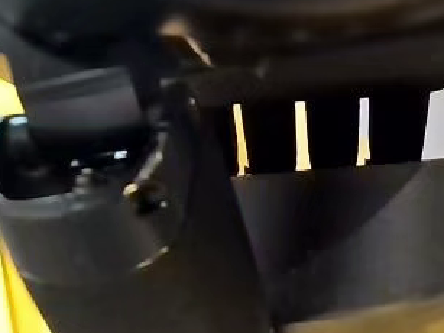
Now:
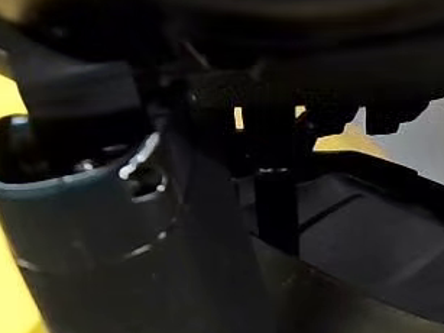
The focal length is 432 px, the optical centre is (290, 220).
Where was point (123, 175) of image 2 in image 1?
moved
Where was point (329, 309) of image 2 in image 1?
moved
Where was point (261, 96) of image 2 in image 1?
on the gripper
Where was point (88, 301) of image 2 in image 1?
on the gripper
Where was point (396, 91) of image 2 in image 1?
on the gripper
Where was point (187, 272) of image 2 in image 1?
on the gripper
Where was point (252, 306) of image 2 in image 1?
on the gripper
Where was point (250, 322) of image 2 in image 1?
on the gripper
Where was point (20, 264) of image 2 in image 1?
on the gripper
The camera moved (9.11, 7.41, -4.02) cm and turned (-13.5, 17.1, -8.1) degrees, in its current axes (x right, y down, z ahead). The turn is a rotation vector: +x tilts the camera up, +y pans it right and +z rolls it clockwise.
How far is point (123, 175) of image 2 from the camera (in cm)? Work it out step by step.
Match in image 1: it moved, so can't triangulate
Depth by eye ≈ 5.5 cm
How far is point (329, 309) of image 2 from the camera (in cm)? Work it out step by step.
Match in image 1: it moved, so can't triangulate
Depth by eye ≈ 10.4 cm
